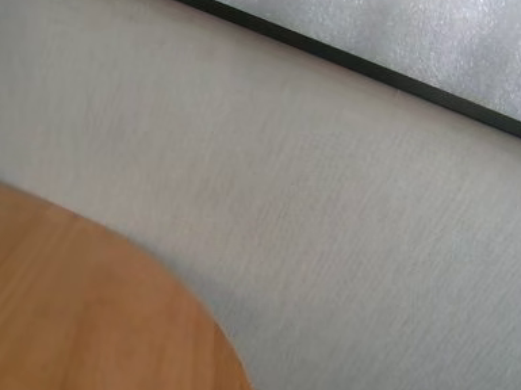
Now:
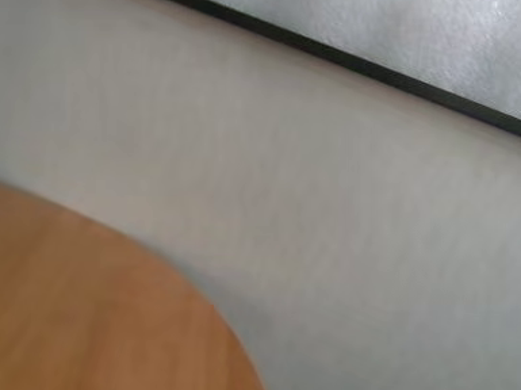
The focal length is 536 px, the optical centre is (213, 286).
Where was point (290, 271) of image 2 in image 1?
[277, 267]
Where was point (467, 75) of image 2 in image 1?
[454, 70]
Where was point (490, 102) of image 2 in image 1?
[476, 98]
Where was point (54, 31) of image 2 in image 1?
[39, 24]
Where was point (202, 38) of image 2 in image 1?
[189, 32]
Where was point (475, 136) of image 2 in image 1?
[462, 131]
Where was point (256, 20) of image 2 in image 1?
[243, 14]
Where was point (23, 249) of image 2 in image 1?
[8, 245]
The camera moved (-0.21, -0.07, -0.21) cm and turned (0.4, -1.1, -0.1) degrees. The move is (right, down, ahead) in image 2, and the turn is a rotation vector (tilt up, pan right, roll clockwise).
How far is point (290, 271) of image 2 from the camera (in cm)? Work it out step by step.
Same point in image 1: (277, 267)
Lens distortion: small
Corrected for the turn = (277, 267) rotated by (-0.4, 1.1, 0.1) degrees = (287, 271)
Shift in x = 287 - 290 = -3 px, too small to triangulate
Depth by eye ≈ 55.7 cm
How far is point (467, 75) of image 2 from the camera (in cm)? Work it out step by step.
Same point in image 1: (454, 70)
Lens distortion: small
Corrected for the turn = (454, 70) rotated by (-0.4, 1.1, 0.1) degrees = (466, 73)
Shift in y = 73 - 75 = -2 px, too small to triangulate
Depth by eye ≈ 42.6 cm
